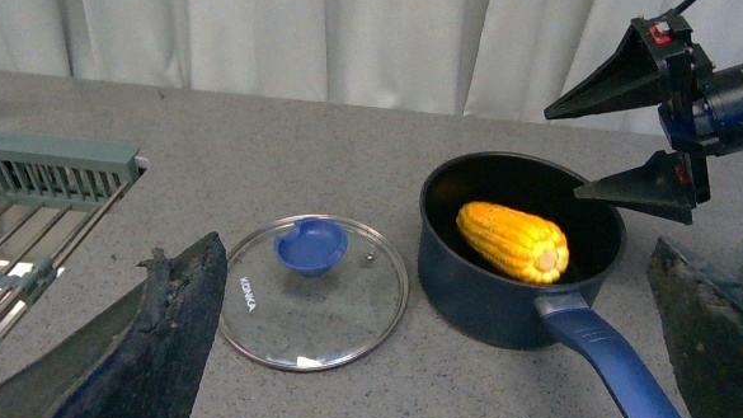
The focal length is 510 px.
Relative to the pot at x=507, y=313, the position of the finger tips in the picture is higher.
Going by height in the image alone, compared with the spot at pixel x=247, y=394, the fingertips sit higher.
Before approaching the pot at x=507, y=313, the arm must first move 80 millimeters right and 221 millimeters down.
